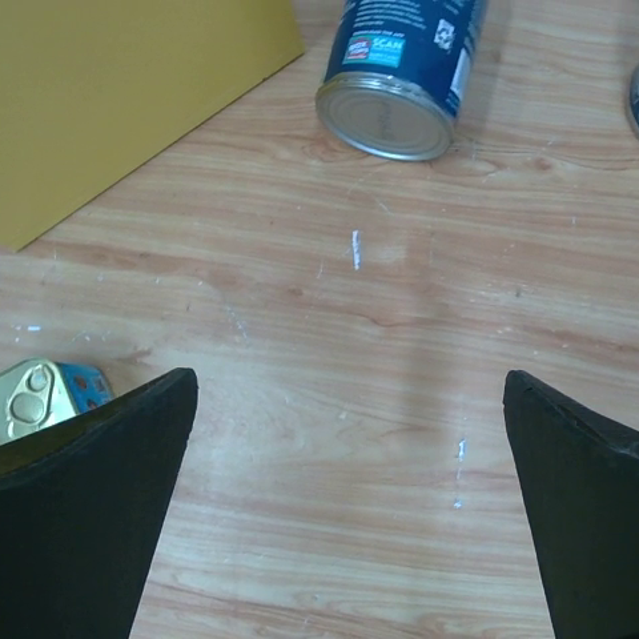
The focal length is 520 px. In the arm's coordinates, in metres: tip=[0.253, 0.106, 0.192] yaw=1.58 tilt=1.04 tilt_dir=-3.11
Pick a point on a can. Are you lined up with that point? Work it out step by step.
Can: at (390, 93)
Spot straight below the gripper: (372, 395)
Gap right in the image ≈ 0.012 m
Gap up in the image ≈ 0.153 m
Image right, in the arm's axes = (cos(yaw), sin(yaw)) = (cos(1.58), sin(1.58)) = (-0.009, 1.000)
Image up, in the arm's axes = (-sin(yaw), cos(yaw)) = (-1.000, -0.009)
Move = gap right · image right + gap up · image up = 0.012 · (-0.009, 1.000) + 0.153 · (-1.000, -0.009) = (-0.153, 0.011) m
Goal = tip + move = (0.253, 0.106) + (-0.153, 0.011) = (0.100, 0.117) m
Distance to move = √((-0.153)² + 0.011²) = 0.153 m
Lined up (within 0.02 m)? 0.153 ≥ 0.02, so no
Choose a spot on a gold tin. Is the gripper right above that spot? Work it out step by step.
Gold tin: at (23, 400)
Spot straight below the gripper: (372, 395)
Gap right in the image ≈ -0.193 m
Gap up in the image ≈ -0.004 m
Image right, in the arm's axes = (cos(yaw), sin(yaw)) = (cos(1.58), sin(1.58)) = (-0.009, 1.000)
Image up, in the arm's axes = (-sin(yaw), cos(yaw)) = (-1.000, -0.009)
Move = gap right · image right + gap up · image up = -0.193 · (-0.009, 1.000) + (-0.004) · (-1.000, -0.009) = (0.006, -0.193) m
Goal = tip + move = (0.253, 0.106) + (0.006, -0.193) = (0.259, -0.087) m
Distance to move = √(0.006² + (-0.193)²) = 0.193 m
Lined up (within 0.02 m)? 0.193 ≥ 0.02, so no
